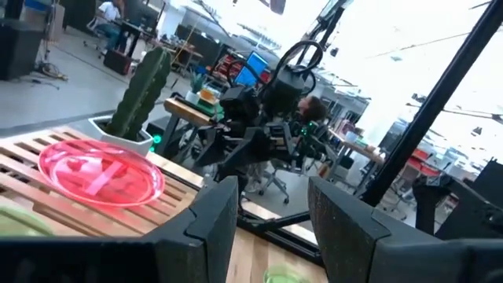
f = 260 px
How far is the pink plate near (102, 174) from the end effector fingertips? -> About 33.6 cm.
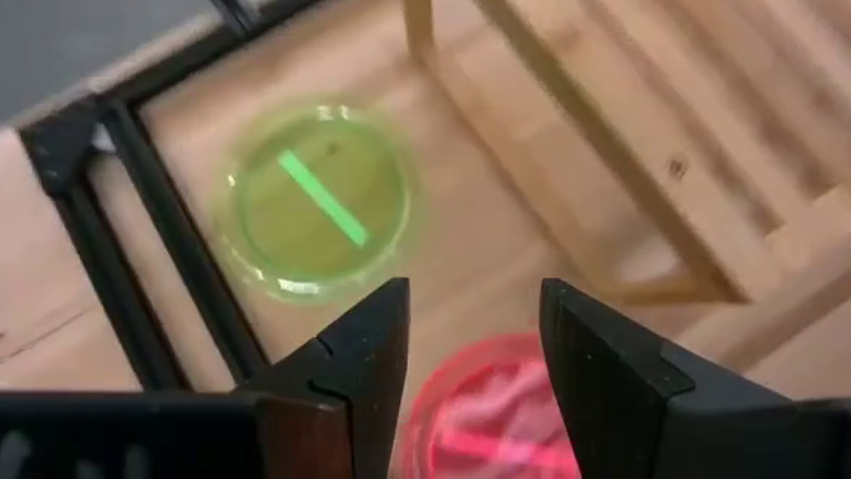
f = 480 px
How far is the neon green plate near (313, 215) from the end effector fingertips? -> About 27.7 cm.
